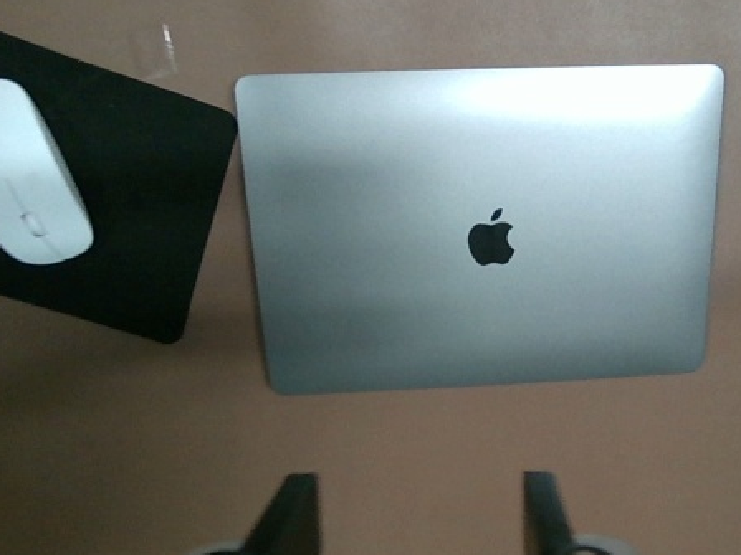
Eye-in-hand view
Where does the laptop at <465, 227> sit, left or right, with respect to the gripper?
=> right
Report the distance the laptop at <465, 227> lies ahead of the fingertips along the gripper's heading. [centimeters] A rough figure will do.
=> 26cm
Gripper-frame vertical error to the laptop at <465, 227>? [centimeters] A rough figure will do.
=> up: 6cm
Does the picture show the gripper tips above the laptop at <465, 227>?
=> no
